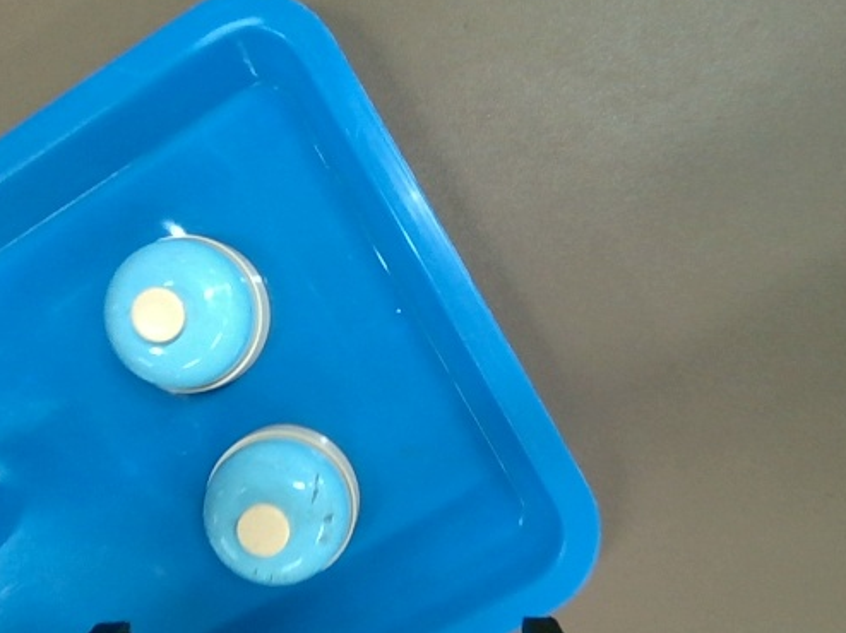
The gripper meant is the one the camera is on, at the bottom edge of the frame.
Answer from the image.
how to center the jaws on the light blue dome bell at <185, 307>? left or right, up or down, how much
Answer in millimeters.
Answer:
Translate 56 millimeters to the left and 81 millimeters up.
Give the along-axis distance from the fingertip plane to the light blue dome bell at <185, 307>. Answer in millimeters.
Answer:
Roughly 90 millimeters.
